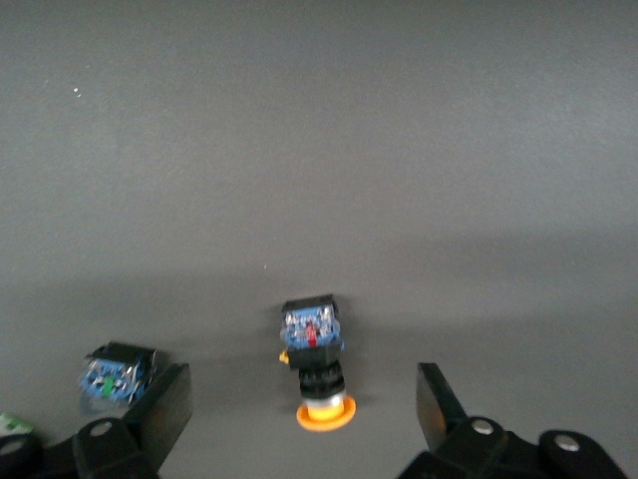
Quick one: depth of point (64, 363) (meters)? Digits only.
0.268

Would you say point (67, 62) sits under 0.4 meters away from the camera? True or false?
True.

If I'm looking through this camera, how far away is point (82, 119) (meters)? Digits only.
0.245

